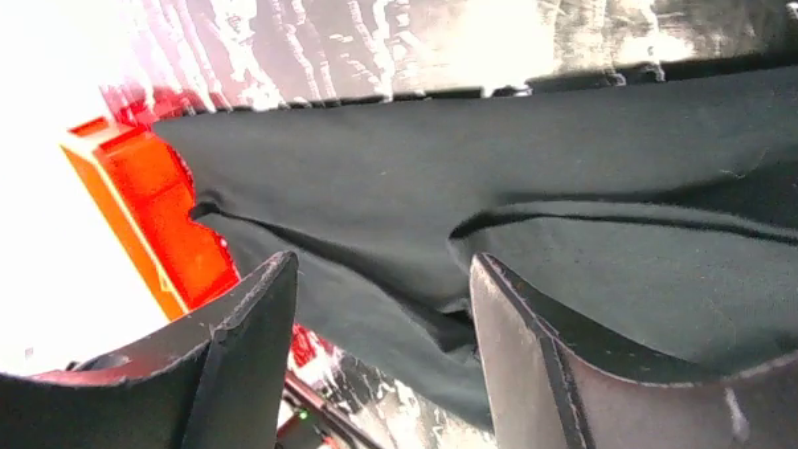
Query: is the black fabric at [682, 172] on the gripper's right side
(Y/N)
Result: Y.
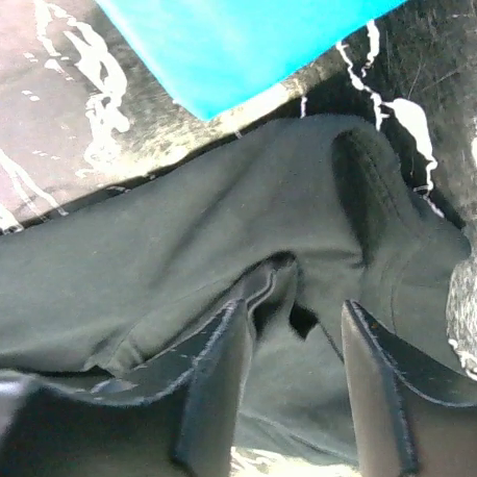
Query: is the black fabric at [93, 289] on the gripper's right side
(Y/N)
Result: N.
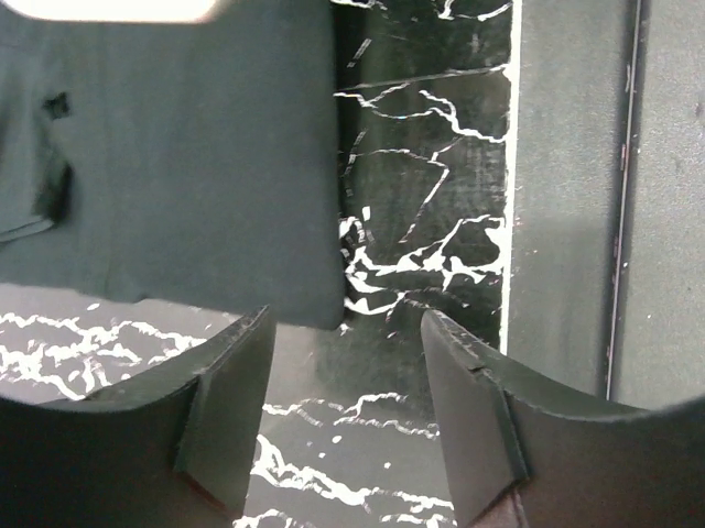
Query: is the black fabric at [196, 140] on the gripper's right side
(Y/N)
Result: N.
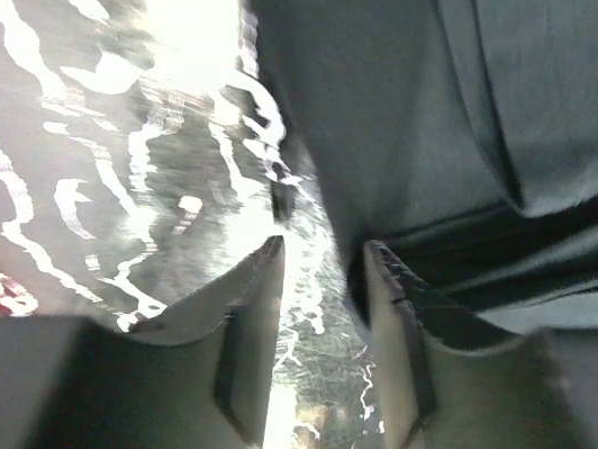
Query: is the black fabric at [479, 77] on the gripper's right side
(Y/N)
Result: Y.
